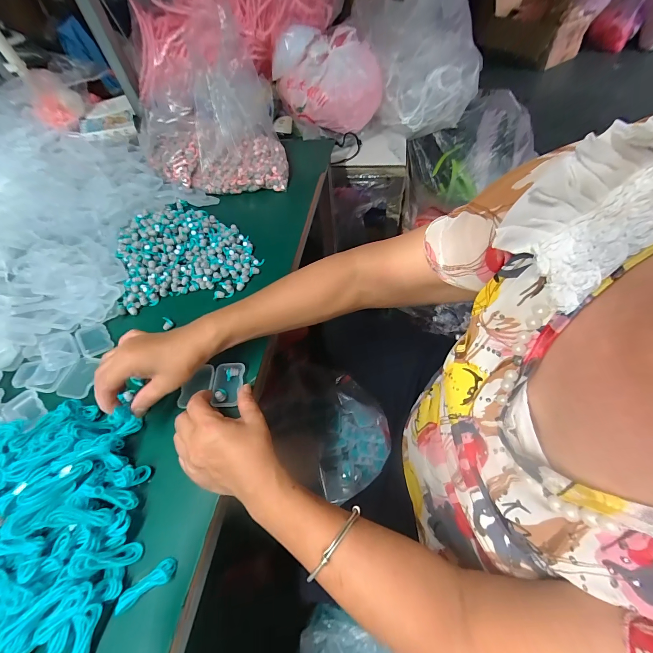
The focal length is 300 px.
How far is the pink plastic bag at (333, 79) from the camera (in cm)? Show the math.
Edges: (272, 78), (382, 78)
Physical size ≈ 27.6 cm
Apparent size = 382 − 272 = 110 px
Distance from the camera = focal length × physical size ÷ apparent size = 300 × 27.6 ÷ 110 = 75.3 cm
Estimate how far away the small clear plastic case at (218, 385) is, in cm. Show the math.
Edges: (181, 387), (242, 385)
Physical size ≈ 7.5 cm
Apparent size = √((242 − 181)² + (387 − 385)²) = 61 px
Distance from the camera = focal length × physical size ÷ apparent size = 300 × 7.5 ÷ 61 = 36.9 cm
